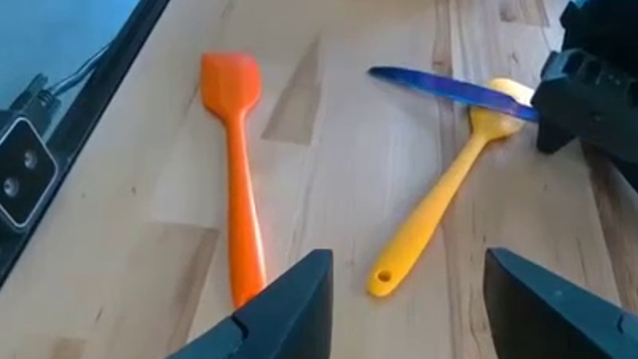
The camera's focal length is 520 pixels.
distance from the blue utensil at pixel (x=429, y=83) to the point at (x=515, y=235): 0.129 metres
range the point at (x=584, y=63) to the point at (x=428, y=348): 0.176 metres
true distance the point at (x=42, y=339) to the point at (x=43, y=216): 0.072 metres
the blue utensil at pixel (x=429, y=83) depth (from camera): 0.361 metres
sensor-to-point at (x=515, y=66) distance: 0.390 metres
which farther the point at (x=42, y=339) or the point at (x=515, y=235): the point at (x=515, y=235)
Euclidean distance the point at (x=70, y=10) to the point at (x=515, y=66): 1.774 metres
